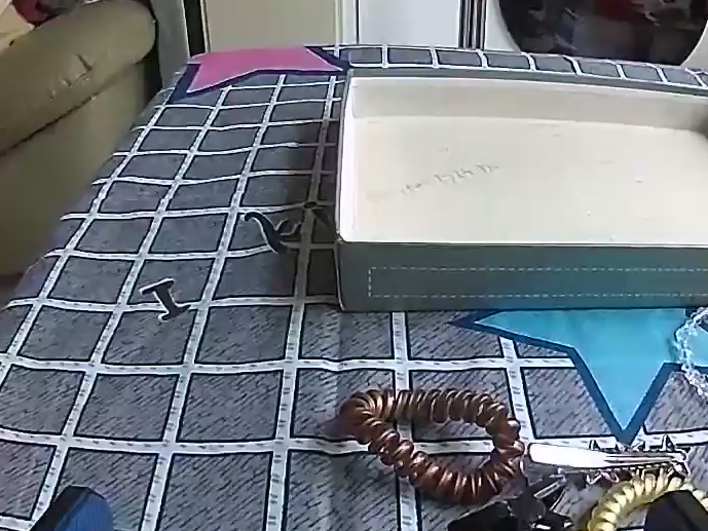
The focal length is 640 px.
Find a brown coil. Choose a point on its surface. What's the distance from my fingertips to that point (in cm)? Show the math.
Where the fingertips would meet: at (374, 475), depth ~ 13.1 cm
Brown coil: at (370, 416), depth ~ 20.6 cm
Ahead = object depth - fingertip depth = 20.6 - 13.1 = 7.5 cm
Right of the fingertips ~ -0.1 cm
Down from the fingertips ~ 0.0 cm
Straight-line distance = sqrt(ahead**2 + right**2 + down**2) = sqrt(7.5**2 + (-0.1)**2 + 0.0**2) = 7.5 cm
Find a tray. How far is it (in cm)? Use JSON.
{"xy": [484, 189], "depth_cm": 33.7}
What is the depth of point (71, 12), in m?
0.944
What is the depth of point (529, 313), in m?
0.265
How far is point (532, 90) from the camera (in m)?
0.408
